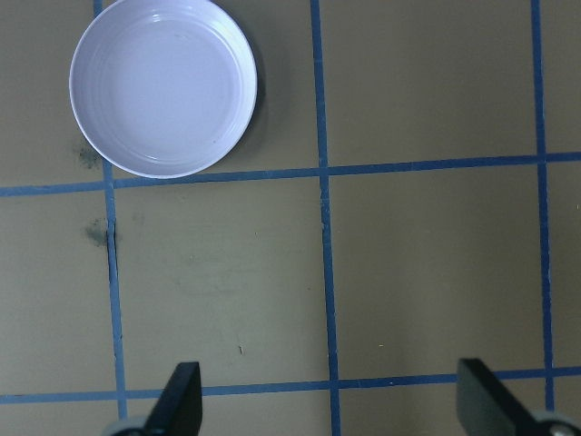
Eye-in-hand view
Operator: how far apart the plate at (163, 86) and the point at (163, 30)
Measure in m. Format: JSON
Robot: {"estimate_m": 0.061}
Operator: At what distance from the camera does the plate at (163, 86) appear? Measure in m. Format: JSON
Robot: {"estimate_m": 0.464}
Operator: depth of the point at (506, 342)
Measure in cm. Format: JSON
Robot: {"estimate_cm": 46.9}
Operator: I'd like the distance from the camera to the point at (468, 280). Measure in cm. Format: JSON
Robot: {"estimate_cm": 46.7}
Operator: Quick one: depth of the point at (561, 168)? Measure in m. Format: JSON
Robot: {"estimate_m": 0.462}
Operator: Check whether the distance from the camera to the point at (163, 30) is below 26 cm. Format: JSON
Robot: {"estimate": false}
